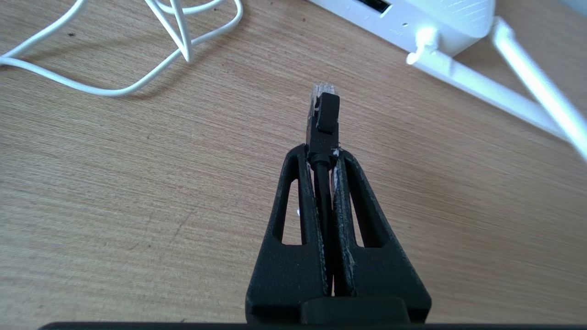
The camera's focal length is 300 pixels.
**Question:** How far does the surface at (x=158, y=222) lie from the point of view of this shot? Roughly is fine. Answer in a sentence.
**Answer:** From the viewpoint of this photo, the surface at (x=158, y=222) is 13 cm away.

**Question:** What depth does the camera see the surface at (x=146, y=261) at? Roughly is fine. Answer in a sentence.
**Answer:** The surface at (x=146, y=261) lies at roughly 13 cm from the camera.

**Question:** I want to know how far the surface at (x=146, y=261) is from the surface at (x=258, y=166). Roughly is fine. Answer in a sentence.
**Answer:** The straight-line distance between the surface at (x=146, y=261) and the surface at (x=258, y=166) is 7 cm.

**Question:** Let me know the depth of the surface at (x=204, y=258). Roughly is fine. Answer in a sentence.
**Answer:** The surface at (x=204, y=258) has a depth from the camera of 14 cm.

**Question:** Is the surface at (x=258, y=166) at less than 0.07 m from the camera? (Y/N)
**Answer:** N

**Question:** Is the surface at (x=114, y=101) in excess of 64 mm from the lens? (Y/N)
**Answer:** Y

